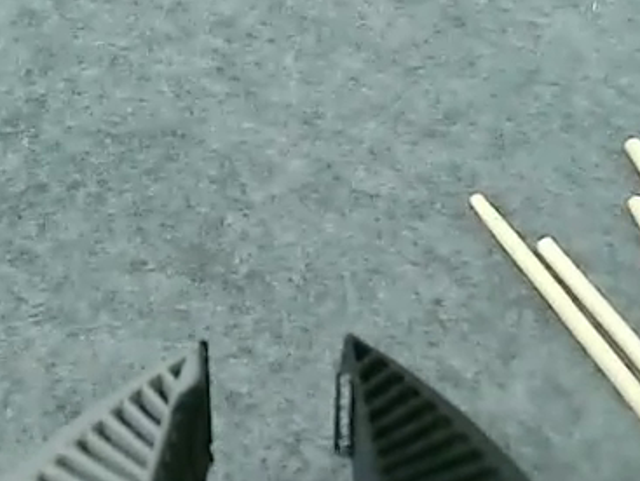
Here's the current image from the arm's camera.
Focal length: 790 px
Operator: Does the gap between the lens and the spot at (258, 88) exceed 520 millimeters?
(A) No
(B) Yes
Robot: A
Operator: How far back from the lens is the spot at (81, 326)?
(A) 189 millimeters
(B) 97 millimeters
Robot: A
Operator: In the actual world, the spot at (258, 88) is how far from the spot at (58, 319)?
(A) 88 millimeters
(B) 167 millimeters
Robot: A
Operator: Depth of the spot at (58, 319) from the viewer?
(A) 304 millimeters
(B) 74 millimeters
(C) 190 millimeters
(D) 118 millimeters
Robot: C
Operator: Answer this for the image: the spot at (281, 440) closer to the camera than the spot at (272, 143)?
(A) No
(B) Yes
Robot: B
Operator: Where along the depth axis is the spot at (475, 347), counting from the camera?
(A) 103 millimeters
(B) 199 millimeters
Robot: B
